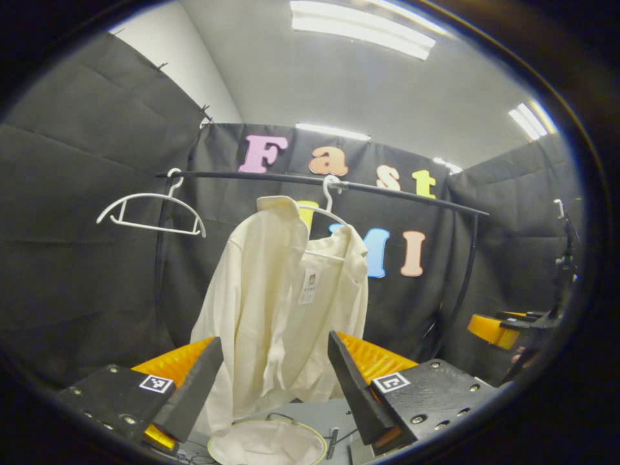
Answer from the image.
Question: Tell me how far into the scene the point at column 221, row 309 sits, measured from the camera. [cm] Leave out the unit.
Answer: 29.4

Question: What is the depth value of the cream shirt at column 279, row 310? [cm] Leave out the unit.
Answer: 35.2

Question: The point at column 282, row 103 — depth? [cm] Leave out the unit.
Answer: 233.7

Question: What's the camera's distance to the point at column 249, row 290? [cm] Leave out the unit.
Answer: 34.8

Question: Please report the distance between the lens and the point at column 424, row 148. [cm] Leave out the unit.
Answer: 272.2

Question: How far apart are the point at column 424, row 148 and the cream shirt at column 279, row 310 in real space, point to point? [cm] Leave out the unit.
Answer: 351.1

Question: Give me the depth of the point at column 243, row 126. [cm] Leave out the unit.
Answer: 143.4

